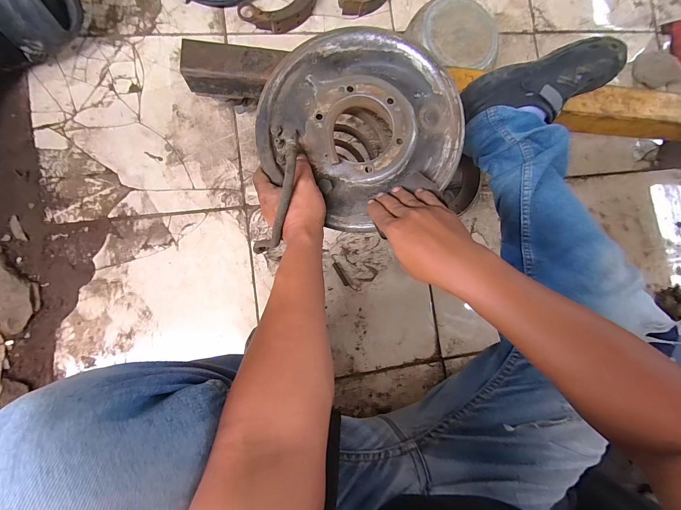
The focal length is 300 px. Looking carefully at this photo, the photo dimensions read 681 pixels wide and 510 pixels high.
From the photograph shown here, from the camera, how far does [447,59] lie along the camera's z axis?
611mm

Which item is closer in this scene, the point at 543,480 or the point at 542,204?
the point at 543,480

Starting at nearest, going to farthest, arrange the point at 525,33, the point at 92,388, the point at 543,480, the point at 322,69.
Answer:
the point at 92,388
the point at 543,480
the point at 322,69
the point at 525,33

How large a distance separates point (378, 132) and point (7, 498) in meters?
0.495

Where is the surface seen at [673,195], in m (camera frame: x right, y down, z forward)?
(0.935, -0.168, 0.835)

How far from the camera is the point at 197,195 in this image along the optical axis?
646 mm

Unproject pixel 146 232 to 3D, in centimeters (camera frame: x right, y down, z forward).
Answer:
(-40.8, -4.8, 62.6)

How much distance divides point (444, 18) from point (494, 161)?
13.32 inches

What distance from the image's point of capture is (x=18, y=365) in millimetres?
576

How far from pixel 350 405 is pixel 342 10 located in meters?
0.905

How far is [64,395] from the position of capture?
7.11 inches

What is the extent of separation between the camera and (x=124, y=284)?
0.616m

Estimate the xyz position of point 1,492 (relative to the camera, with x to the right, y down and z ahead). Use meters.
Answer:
(-0.158, 0.111, 0.139)

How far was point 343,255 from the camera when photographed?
685mm

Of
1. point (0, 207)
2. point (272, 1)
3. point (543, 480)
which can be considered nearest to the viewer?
point (543, 480)

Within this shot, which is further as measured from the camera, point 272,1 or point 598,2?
point 598,2

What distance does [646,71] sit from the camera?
31.17 inches

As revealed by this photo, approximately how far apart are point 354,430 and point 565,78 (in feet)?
2.008

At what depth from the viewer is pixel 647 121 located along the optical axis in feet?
2.090

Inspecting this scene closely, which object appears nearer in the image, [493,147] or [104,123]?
[493,147]

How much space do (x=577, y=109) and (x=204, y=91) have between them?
741mm

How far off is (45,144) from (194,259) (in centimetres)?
37.3

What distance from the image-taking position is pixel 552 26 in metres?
0.792
